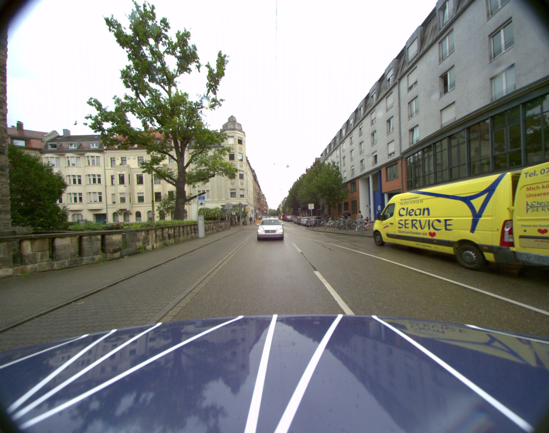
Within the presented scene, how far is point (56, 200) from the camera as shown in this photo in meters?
11.2

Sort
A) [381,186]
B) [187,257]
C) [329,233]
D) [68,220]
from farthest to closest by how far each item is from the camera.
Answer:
[381,186], [329,233], [68,220], [187,257]

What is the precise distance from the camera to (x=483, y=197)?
4.80 m

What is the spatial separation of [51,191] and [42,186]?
58 centimetres

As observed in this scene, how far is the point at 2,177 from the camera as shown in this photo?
6.82m

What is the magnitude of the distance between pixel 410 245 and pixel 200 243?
11.2 meters

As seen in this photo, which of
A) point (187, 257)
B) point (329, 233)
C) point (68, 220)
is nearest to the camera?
point (187, 257)

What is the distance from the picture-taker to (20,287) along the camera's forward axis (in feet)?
15.6

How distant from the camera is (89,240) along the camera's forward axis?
640cm

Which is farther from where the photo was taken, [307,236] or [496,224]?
[307,236]

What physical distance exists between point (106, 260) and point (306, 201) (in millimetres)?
43548

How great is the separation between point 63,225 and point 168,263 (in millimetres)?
9759

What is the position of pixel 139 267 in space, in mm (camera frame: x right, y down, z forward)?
(-4583, 1665, 6497)

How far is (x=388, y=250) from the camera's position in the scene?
881 centimetres

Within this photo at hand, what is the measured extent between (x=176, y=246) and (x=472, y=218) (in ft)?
41.5

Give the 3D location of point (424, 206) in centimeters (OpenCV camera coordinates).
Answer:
(513, -42, 663)

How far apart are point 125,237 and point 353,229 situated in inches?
664

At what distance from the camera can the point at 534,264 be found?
12.5 feet

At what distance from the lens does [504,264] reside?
14.0 ft

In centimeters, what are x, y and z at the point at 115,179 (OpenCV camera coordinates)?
(-3077, -746, 3709)

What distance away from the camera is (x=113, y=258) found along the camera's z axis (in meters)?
6.98

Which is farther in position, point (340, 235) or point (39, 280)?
point (340, 235)

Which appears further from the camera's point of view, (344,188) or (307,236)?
(344,188)
